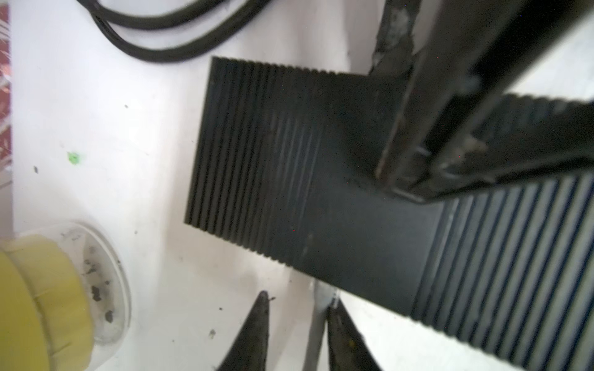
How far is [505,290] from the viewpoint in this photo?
54mm

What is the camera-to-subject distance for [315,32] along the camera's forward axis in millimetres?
93

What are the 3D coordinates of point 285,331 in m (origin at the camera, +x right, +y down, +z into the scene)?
(-0.005, 0.078, 0.115)

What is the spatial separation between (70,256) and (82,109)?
10.1 centimetres

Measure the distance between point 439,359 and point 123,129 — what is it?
217 mm

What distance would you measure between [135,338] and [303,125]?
0.21 meters

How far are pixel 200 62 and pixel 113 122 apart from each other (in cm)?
8.6

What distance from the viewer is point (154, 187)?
0.14 m

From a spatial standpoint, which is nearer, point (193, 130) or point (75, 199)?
point (193, 130)

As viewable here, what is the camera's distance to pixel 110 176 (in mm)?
155

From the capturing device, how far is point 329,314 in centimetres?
7.9

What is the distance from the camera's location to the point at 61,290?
0.13 m

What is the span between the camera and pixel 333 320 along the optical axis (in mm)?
76

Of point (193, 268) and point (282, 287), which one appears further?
point (193, 268)

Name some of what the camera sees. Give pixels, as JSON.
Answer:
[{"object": "clear plug", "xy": [325, 294]}]

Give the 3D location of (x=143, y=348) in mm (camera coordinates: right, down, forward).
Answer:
(-120, 123, 163)

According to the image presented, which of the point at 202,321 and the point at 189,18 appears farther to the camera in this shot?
the point at 202,321

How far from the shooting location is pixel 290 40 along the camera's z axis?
9.7 centimetres
